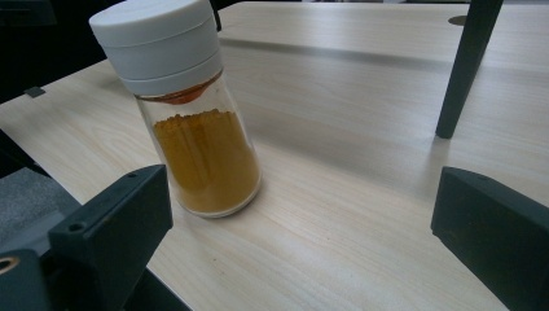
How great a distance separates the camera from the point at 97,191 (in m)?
0.212

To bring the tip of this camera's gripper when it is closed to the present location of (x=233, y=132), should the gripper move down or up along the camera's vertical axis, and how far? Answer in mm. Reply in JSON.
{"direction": "up", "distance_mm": 21}

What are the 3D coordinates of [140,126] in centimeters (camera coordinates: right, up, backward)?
(-13.2, 3.0, -27.8)

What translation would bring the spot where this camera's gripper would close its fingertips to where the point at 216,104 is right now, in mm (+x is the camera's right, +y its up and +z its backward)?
(-36, 33, -23)

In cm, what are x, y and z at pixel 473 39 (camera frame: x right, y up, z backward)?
(10.7, 6.3, -15.0)

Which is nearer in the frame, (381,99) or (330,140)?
(330,140)

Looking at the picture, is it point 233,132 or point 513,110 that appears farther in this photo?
point 513,110

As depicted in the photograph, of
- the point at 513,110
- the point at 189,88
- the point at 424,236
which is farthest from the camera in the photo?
the point at 513,110

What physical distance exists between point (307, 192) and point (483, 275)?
0.372 ft

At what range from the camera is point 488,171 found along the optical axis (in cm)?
17.4

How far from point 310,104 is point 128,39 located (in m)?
0.182

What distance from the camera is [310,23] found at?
1.458ft

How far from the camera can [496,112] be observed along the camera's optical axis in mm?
216

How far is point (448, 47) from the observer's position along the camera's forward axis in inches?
12.30

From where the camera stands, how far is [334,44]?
36.5cm

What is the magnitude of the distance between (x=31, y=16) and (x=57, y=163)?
0.239 meters

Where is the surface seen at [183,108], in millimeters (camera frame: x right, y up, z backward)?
(-41, 22, -128)

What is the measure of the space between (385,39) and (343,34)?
6.0 centimetres

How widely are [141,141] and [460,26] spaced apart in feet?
1.302

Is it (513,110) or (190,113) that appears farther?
(513,110)

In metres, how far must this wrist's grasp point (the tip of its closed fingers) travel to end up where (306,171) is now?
0.086

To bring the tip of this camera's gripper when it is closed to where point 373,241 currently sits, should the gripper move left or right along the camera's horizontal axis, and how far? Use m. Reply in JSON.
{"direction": "right", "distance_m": 0.044}

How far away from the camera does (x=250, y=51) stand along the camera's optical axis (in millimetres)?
392

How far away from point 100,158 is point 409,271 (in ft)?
0.820

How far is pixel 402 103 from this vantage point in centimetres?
24.3

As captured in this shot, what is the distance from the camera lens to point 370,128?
0.222 meters

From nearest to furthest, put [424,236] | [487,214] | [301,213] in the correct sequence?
[487,214] < [424,236] < [301,213]
